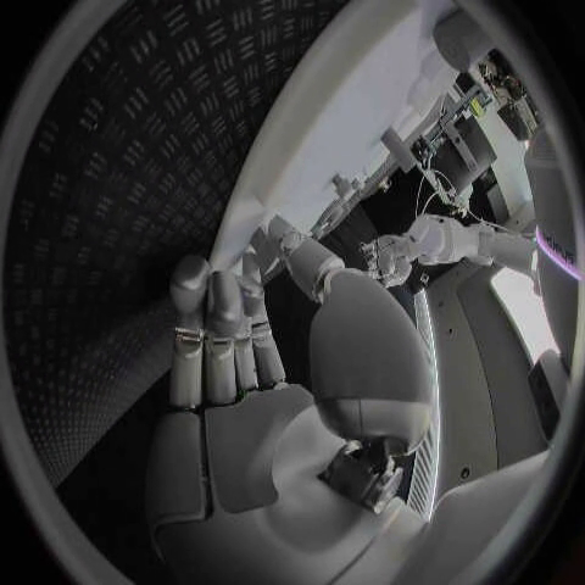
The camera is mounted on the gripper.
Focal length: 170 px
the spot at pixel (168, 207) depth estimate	5.4 centimeters
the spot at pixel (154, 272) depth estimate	7.1 centimeters
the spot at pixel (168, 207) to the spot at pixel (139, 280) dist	3.6 centimeters
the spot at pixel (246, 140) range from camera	6.1 centimeters
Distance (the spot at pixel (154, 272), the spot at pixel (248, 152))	6.9 centimeters
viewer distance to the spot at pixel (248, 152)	6.7 centimeters
